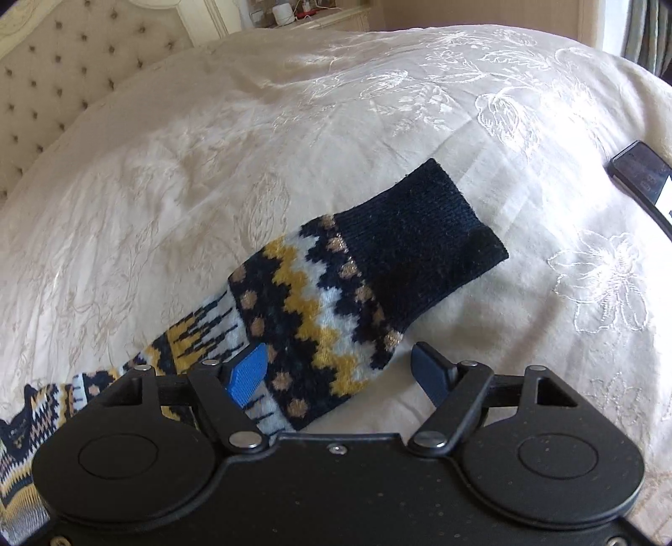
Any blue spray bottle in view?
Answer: No.
Which would the camera see as farther away: point (592, 321) or point (464, 407)?
Answer: Point (592, 321).
What is the Euclidean distance between point (455, 276) and point (474, 334)? Report lengths in inches.
Answer: 1.1 in.
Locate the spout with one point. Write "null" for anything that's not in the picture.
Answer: null
